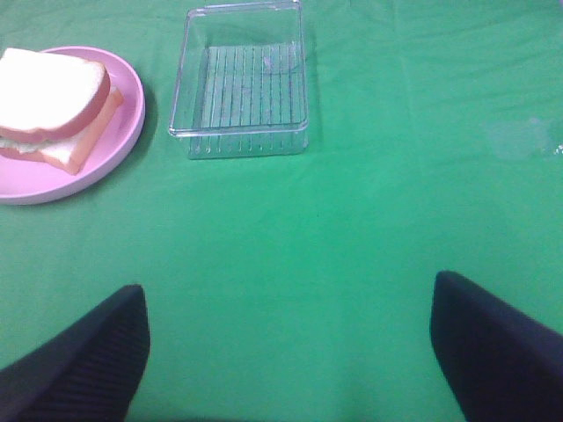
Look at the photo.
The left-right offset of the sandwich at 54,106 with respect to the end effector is 0.213 m to the left.
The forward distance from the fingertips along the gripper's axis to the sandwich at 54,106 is 0.334 m.
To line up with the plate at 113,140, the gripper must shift left.
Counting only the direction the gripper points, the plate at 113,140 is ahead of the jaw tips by 0.340 m.
